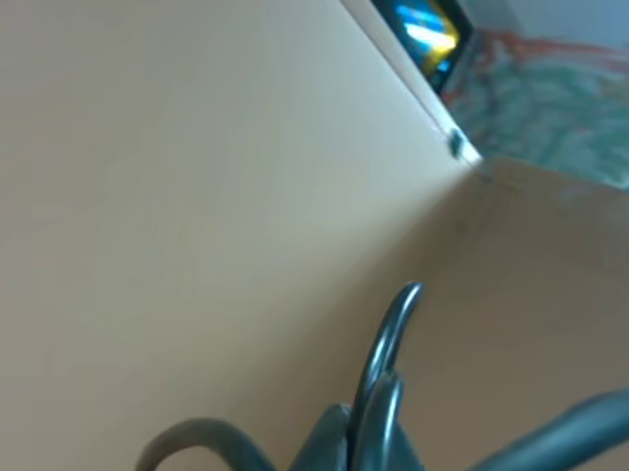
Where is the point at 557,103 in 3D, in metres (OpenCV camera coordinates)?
(1.402, -0.765, 3.123)

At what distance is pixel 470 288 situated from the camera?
38.83 inches

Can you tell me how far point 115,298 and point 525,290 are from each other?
0.653 metres

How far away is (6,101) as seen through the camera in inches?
18.58

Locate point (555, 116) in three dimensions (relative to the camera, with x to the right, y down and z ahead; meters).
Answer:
(1.379, -0.678, 3.096)

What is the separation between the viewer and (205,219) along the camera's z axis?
0.644m

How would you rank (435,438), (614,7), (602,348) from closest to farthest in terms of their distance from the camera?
(602,348) < (435,438) < (614,7)

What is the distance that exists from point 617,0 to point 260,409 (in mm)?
2879

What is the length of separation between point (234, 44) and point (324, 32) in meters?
0.133

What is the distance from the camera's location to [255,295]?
736mm

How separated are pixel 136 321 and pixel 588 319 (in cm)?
66.5

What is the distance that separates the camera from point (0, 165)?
1.587 ft

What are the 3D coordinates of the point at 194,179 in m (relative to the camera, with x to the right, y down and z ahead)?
(-0.127, -0.060, 0.619)

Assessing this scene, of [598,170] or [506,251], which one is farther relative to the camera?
[598,170]

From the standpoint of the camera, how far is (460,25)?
359.5cm

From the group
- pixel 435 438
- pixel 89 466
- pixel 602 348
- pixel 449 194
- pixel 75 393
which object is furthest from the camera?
pixel 449 194

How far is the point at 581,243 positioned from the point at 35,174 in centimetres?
79.7

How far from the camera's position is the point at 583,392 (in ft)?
2.672

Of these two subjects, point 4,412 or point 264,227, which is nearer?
point 4,412

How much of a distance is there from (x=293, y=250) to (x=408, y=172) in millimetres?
250

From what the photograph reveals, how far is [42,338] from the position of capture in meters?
0.559

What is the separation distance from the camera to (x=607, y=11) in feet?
9.265
